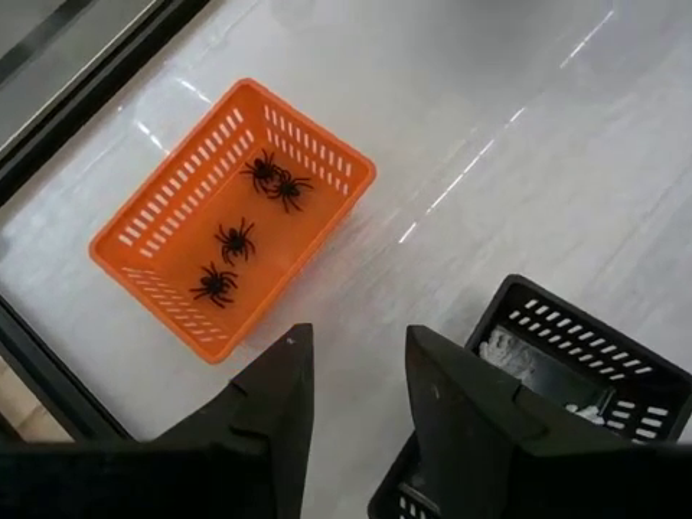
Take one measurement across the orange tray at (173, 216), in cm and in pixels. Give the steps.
Real size ≈ 15.2 cm
Edge pixels: (148, 310), (316, 124)
Size in the image = √((316 - 148)² + (310 - 124)²) = 251 px
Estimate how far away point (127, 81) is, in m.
0.381
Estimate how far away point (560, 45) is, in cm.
34.9
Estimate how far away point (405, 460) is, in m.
0.255
